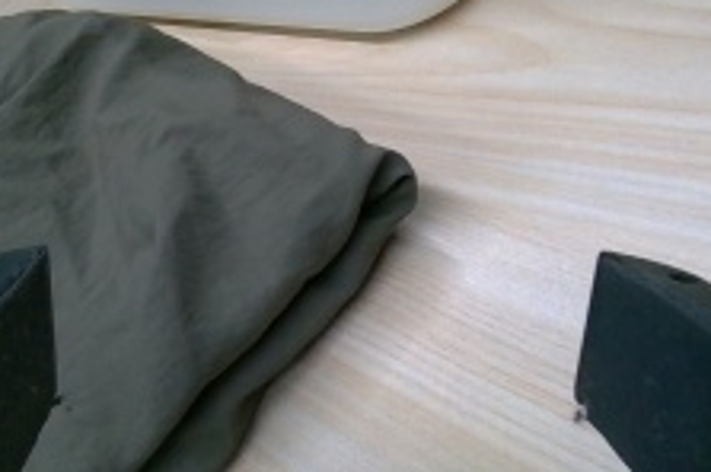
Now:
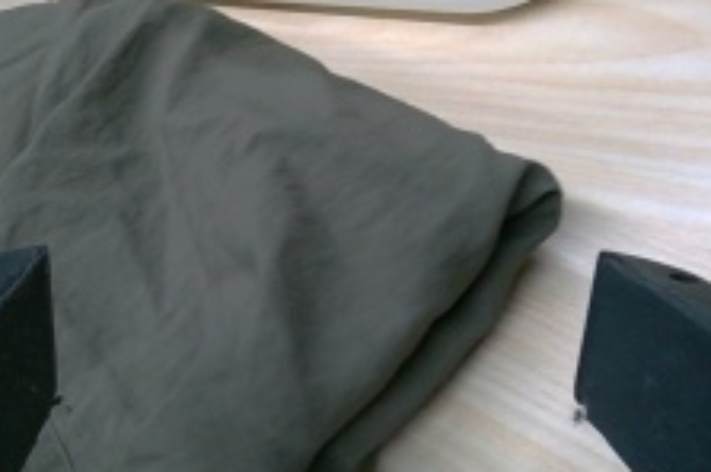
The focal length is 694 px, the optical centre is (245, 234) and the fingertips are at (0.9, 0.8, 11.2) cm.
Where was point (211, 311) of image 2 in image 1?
[123, 280]
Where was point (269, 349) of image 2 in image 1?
[159, 302]
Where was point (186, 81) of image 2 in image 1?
[117, 86]
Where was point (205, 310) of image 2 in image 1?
[119, 281]
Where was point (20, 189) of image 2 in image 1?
out of view
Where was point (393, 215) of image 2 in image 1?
[274, 194]
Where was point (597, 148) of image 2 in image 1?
[460, 145]
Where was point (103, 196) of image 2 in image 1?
[39, 185]
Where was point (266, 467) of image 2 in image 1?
[155, 402]
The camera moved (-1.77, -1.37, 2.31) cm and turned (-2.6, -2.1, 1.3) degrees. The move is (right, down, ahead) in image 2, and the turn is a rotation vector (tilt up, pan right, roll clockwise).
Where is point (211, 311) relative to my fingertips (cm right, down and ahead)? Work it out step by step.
Match in image 1: (123, 280)
Lens distortion: small
Without the rotation = (123, 280) rotated by (2.6, 2.1, -1.3) degrees = (150, 251)
Shift in x = 150 - 211 = -61 px
Pixels from centre = 150 - 245 = -95 px
Depth = (focal length * move right - pixels from centre * move ahead) / shift = (694 * (-1.77) - (-95) * 2.31) / (-61) = (-1228.38 - (-219.45)) / (-61) = -1008.93 / (-61) = 16.5 cm
Right of the camera = (x - centre x) * depth / focal length = (211 - 245) * 16.5 / 694 = -0.8 cm
Down from the camera = (y - centre y) * depth / focal length = (311 - 234) * 16.5 / 694 = 1.8 cm
Offset = (right, down, depth) - fingertips = (-0.8, 1.8, 16.5) - (0.9, 0.8, 11.2) = (-1.7, 1.0, 5.3) cm
Between the fingers? no
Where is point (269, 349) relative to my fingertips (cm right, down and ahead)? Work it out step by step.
Match in image 1: (159, 302)
Lens distortion: small
Without the rotation = (159, 302) rotated by (2.6, 2.1, -1.3) degrees = (186, 272)
Shift in x = 186 - 269 = -83 px
Pixels from centre = 186 - 245 = -59 px
Depth = (focal length * move right - pixels from centre * move ahead) / shift = (694 * (-1.77) - (-59) * 2.31) / (-83) = (-1228.38 - (-136.29)) / (-83) = -1092.09 / (-83) = 13.2 cm
Right of the camera = (x - centre x) * depth / focal length = (269 - 245) * 13.2 / 694 = 0.5 cm
Down from the camera = (y - centre y) * depth / focal length = (349 - 234) * 13.2 / 694 = 2.2 cm
Offset = (right, down, depth) - fingertips = (0.5, 2.2, 13.2) - (0.9, 0.8, 11.2) = (-0.4, 1.4, 2.0) cm
Between the fingers? no
